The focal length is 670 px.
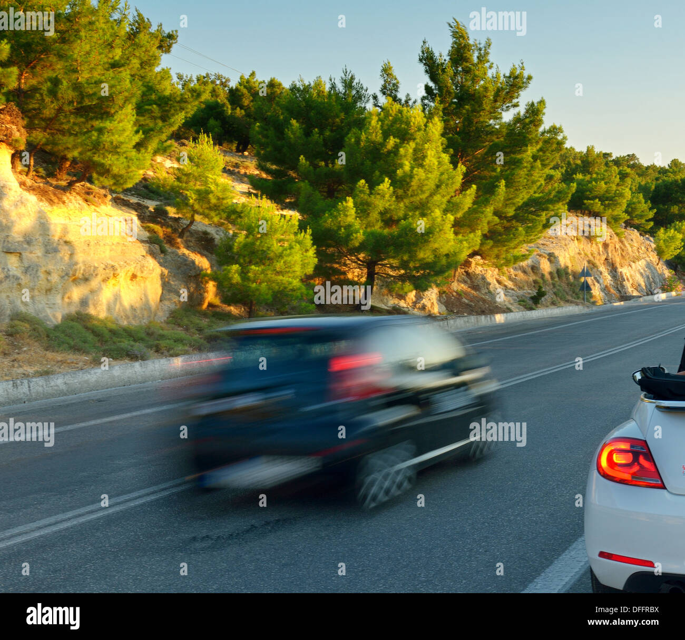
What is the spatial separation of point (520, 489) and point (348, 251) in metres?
20.7

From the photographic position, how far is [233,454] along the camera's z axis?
5.21 m

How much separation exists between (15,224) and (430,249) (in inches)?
590

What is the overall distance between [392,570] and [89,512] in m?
2.65

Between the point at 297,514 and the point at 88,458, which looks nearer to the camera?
the point at 297,514

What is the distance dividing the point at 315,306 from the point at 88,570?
20563mm

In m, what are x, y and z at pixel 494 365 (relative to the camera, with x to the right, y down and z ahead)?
(3.39, 1.02, 14.87)

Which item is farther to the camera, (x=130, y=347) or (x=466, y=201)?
(x=466, y=201)

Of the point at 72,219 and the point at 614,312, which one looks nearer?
the point at 72,219

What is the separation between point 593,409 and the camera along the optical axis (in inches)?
372

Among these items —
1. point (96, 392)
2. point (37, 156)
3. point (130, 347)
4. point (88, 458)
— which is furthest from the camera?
point (37, 156)

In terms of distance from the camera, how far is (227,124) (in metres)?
57.1

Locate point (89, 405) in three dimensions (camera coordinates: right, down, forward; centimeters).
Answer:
(-422, 143, 1112)

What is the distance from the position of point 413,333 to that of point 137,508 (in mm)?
2845

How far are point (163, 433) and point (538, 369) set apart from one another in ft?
28.2

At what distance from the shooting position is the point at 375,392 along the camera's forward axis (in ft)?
17.4

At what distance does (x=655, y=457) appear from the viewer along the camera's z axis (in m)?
3.09

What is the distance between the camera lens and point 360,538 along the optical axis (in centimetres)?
463

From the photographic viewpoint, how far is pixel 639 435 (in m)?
3.26

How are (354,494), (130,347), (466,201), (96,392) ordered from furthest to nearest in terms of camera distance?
(466,201)
(130,347)
(96,392)
(354,494)

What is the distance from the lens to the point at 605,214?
76188mm

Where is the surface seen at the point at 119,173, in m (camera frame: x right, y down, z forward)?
(-6.67, -4.40, 19.97)

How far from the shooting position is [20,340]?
1465 cm
